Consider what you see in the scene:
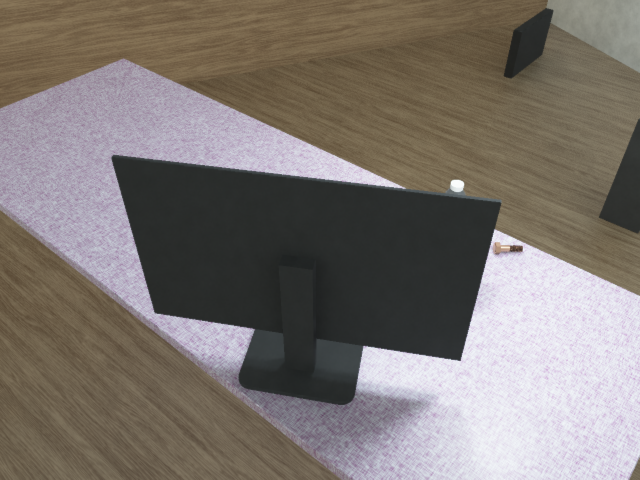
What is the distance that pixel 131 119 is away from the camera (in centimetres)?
182.0

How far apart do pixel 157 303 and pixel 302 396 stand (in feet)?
1.051

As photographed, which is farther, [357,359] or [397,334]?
[357,359]

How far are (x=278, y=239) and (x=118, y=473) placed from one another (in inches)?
44.00

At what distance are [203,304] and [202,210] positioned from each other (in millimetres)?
227

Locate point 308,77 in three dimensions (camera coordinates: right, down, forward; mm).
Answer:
(-68, -958, 3497)

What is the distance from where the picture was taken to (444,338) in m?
1.018

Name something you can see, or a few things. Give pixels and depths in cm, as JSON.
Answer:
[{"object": "monitor", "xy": [308, 266], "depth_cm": 93.9}]

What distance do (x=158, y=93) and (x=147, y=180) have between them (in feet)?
3.714

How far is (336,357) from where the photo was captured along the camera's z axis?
1138mm

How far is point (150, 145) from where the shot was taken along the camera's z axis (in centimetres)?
171.1

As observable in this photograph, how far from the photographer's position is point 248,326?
1103 mm

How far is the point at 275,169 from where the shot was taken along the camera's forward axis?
5.319ft

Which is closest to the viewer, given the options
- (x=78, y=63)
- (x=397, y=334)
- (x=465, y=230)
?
(x=465, y=230)

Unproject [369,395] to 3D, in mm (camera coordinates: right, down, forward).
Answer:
(91, 285, 1087)

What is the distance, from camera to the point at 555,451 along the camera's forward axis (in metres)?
1.005

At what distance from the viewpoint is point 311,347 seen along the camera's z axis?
106.4 cm

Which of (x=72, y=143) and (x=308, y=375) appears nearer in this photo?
(x=308, y=375)
